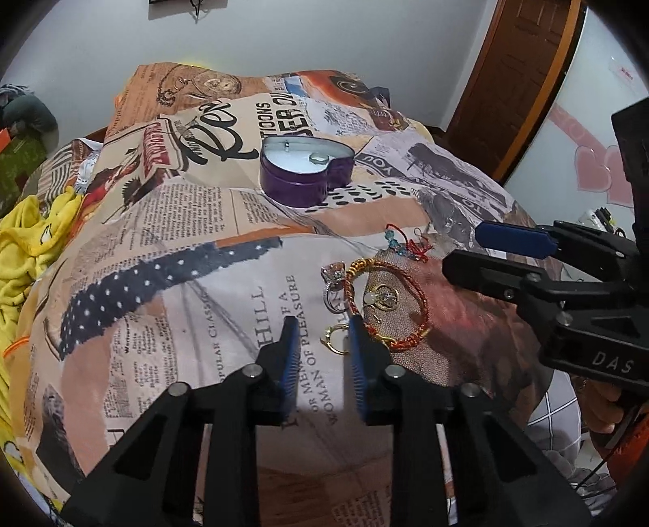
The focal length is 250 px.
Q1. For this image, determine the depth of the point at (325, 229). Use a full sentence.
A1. The depth of the point at (325, 229) is 19.5 cm.

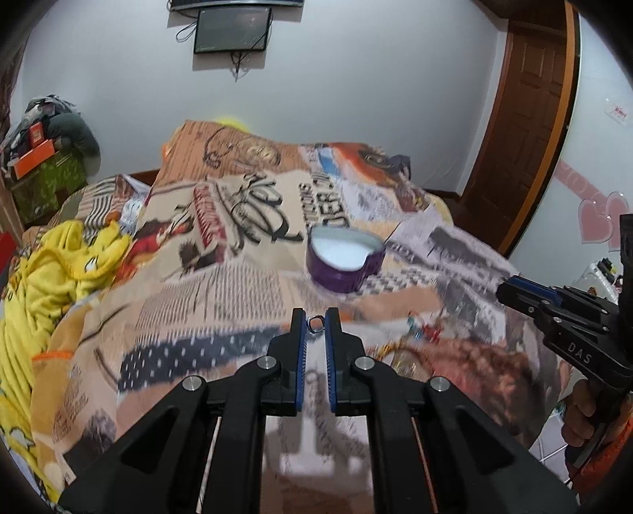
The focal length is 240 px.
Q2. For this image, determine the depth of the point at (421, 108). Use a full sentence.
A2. The depth of the point at (421, 108) is 144.2 cm.

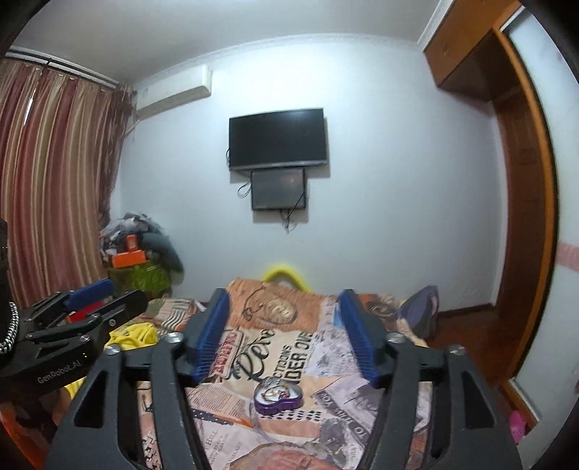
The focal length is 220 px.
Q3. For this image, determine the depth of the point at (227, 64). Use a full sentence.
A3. The depth of the point at (227, 64) is 153.4 cm.

